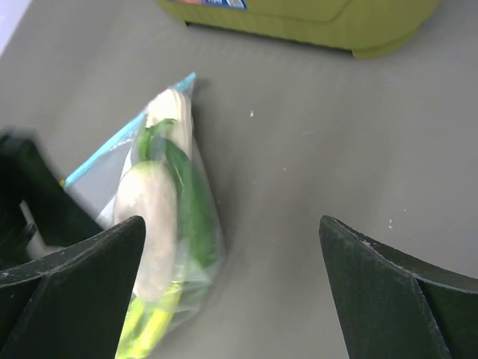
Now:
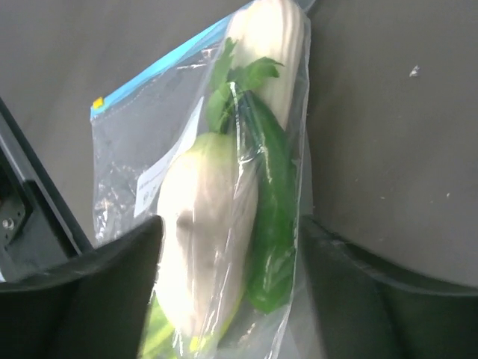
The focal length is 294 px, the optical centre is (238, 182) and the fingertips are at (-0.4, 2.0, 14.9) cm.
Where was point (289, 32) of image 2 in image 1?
[180, 106]
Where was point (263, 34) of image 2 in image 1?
[164, 110]
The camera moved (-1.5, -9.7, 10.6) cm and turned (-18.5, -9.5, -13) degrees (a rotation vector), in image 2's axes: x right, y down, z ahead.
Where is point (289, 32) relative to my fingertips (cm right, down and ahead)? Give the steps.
In image 1: (180, 106)
Lens distortion: small
With the camera's turn undone = (180, 106) rotated by (18.5, 9.5, 13) degrees = (257, -14)
Disparity in y = -14 - 32 = -46 px
Pixels from centre = -14 - 182 = -196 px
Depth = (focal length × move down - pixels from centre × move ahead) / disparity = (294 × (-9.7) - (-196) × 10.6) / (-46) = (-2851.8 - (-2077.6)) / (-46) = -774.2 / (-46) = 16.8 cm
Right of the camera = (x - centre x) × depth / focal length = (289 - 238) × 16.8 / 294 = 2.9 cm
Down from the camera = (y - centre y) × depth / focal length = (32 - 182) × 16.8 / 294 = -8.6 cm
Offset = (right, down, depth) - fingertips = (2.9, -8.6, 16.8) - (-0.4, 2.0, 14.9) = (3.3, -10.6, 1.9) cm
Between the fingers? no
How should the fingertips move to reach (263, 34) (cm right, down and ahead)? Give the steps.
In image 1: (164, 110)
Lens distortion: small
With the camera's turn undone = (164, 110) rotated by (18.5, 9.5, 13) degrees = (239, -12)
Disparity in y = -12 - 34 = -46 px
Pixels from centre = -12 - 182 = -194 px
Depth = (focal length × move down - pixels from centre × move ahead) / disparity = (294 × (-9.7) - (-194) × 10.6) / (-46) = (-2851.8 - (-2056.4)) / (-46) = -795.4 / (-46) = 17.3 cm
Right of the camera = (x - centre x) × depth / focal length = (263 - 238) × 17.3 / 294 = 1.5 cm
Down from the camera = (y - centre y) × depth / focal length = (34 - 182) × 17.3 / 294 = -8.7 cm
Offset = (right, down, depth) - fingertips = (1.5, -8.7, 17.3) - (-0.4, 2.0, 14.9) = (1.9, -10.7, 2.4) cm
Between the fingers? no
